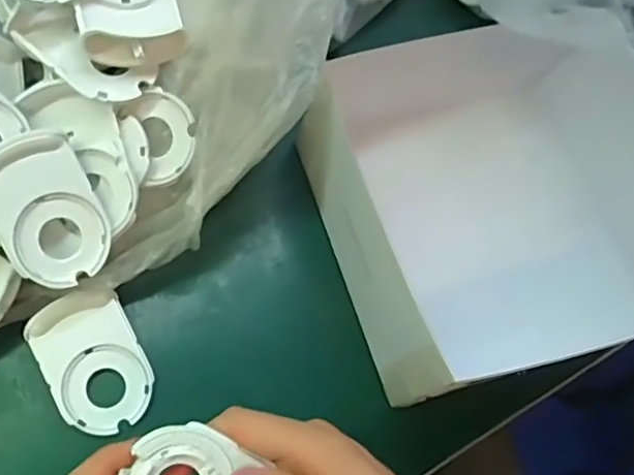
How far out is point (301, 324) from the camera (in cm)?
41.9

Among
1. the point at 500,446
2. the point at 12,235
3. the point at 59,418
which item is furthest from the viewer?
the point at 500,446

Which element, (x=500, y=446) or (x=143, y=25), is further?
(x=500, y=446)

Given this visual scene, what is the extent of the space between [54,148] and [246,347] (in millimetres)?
170

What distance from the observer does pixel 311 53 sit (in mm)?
358

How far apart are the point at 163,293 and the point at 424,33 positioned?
0.332 metres

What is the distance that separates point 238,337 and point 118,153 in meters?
0.138

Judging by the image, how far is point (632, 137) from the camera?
0.442m

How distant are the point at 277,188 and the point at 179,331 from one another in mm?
124

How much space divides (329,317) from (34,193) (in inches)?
7.95

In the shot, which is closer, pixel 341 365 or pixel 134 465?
pixel 134 465

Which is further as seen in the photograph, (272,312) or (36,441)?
(272,312)

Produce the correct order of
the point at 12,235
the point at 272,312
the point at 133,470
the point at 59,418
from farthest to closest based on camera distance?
the point at 272,312 → the point at 59,418 → the point at 12,235 → the point at 133,470

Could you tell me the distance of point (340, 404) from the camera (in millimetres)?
411

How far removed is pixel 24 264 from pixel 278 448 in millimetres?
168

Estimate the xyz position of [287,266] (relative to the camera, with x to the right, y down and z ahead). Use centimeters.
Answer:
(-2.2, 2.0, 42.7)

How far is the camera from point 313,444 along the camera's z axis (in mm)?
279

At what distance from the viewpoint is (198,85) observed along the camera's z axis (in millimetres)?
363

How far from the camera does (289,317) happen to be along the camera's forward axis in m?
0.418

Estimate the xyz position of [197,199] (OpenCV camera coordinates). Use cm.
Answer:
(-6.9, -2.1, 35.9)

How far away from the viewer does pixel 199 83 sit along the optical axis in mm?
363

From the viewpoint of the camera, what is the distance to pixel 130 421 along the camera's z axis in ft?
1.207

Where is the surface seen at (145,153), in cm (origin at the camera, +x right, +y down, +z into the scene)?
(-10.0, -4.9, 36.1)
